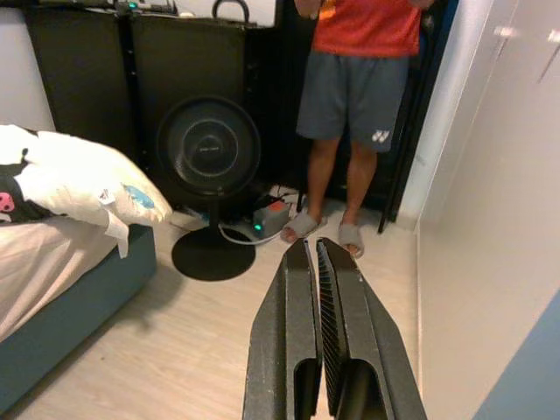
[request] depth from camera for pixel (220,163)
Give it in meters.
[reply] ~1.191 meters
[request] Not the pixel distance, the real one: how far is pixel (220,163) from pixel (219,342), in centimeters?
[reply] ~57.0 centimeters
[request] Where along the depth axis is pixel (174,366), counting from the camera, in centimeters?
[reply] ~99.1 centimeters
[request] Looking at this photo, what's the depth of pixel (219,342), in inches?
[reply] ~42.1 inches
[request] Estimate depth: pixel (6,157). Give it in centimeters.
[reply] ~78.7 centimeters
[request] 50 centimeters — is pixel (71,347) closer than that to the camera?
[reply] no
